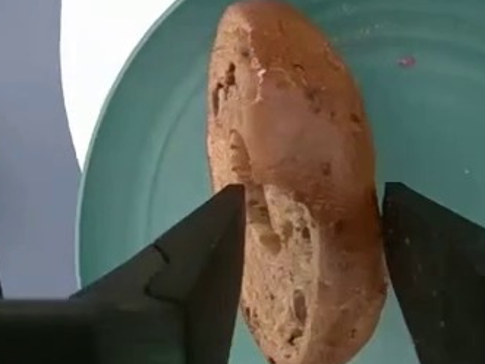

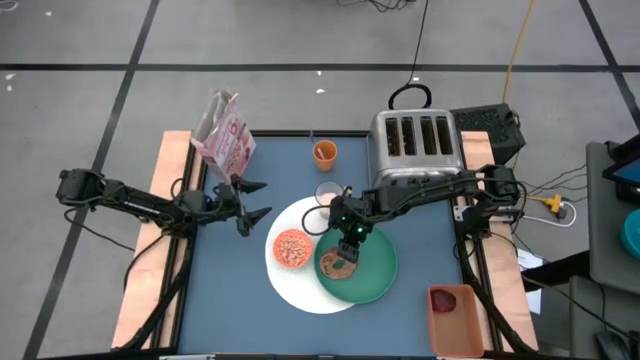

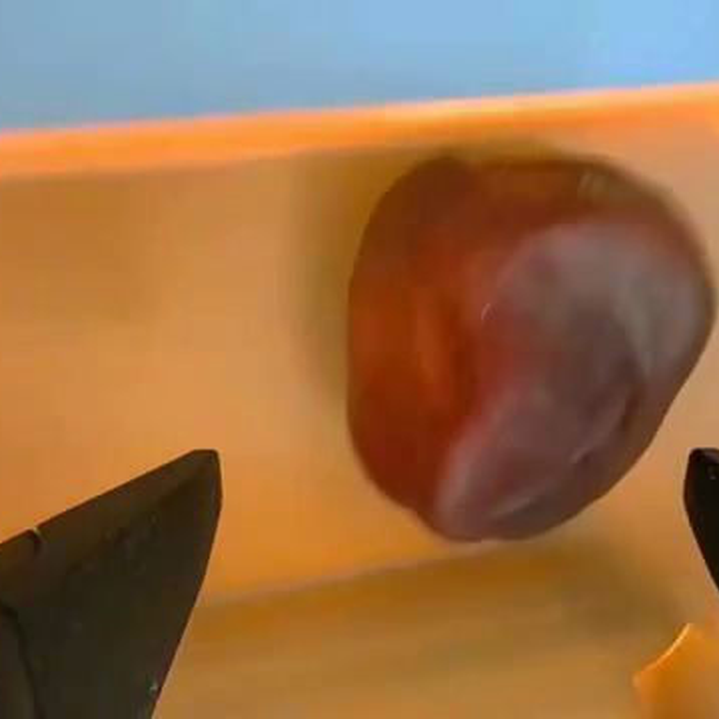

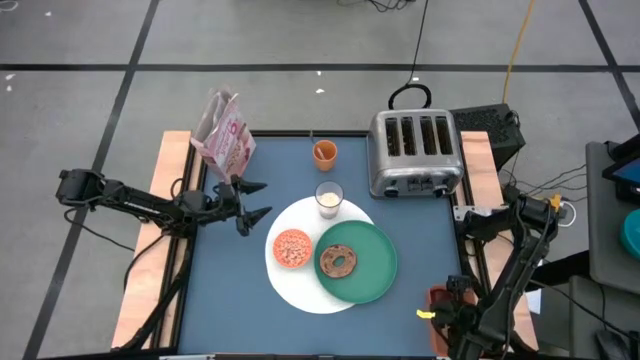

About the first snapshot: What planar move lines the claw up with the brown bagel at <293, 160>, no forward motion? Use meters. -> left: 0.005 m / up: 0.014 m
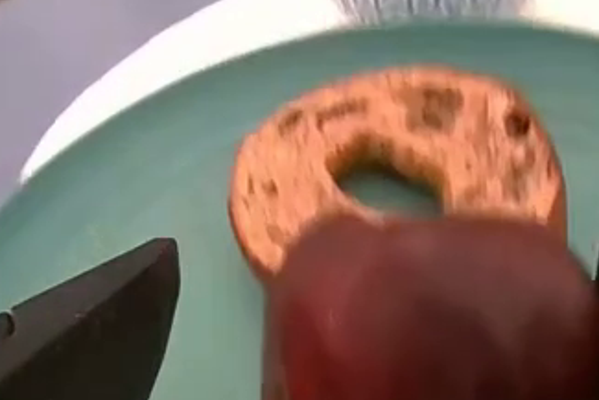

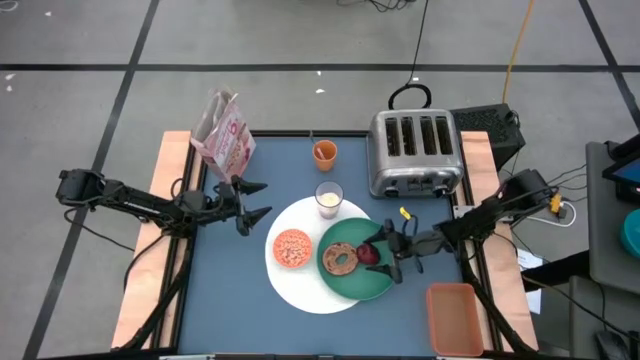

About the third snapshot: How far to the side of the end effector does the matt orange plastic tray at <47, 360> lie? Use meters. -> left: 0.085 m
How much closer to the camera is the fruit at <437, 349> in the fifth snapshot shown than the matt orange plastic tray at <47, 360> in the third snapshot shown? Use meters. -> 0.055 m
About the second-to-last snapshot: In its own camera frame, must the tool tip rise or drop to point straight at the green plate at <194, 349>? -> down
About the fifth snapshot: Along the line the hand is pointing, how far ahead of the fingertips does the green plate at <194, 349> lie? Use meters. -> 0.041 m
